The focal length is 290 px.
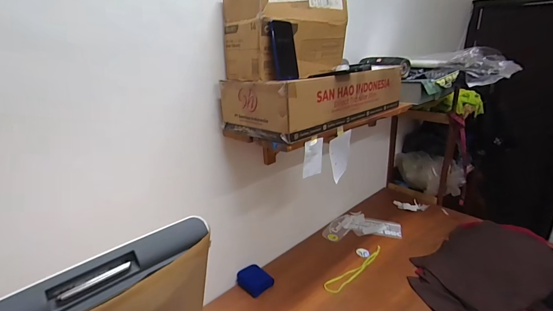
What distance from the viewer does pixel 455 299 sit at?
107.7 centimetres

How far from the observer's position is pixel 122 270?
0.49 metres

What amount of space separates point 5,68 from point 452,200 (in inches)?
78.44

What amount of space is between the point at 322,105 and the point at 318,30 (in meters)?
0.25

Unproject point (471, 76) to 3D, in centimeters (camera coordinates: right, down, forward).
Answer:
(76.4, -31.2, 115.2)

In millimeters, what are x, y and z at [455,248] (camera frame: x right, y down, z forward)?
(749, 389, 1250)

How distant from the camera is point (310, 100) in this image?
2.471ft

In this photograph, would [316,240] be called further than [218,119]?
Yes

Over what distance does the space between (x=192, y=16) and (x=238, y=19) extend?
12.8 centimetres

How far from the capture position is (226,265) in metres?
1.13

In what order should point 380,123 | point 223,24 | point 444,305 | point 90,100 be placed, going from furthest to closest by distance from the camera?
point 380,123 → point 444,305 → point 223,24 → point 90,100

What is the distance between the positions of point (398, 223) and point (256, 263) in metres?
0.79

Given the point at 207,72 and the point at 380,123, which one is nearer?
the point at 207,72

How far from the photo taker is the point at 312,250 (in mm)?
1411

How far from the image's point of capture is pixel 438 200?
1.73m

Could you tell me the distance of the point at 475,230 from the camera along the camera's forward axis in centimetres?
124.2

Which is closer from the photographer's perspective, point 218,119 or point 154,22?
point 154,22

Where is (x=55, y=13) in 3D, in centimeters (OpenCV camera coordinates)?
(-46.7, -30.1, 58.3)

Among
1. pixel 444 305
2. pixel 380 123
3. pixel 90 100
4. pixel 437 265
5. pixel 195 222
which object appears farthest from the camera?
pixel 380 123

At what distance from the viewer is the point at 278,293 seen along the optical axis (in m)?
1.14

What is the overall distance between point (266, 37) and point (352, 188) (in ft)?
3.84

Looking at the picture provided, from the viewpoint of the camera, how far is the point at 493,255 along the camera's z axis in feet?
3.82

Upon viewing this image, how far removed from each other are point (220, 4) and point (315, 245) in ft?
3.69
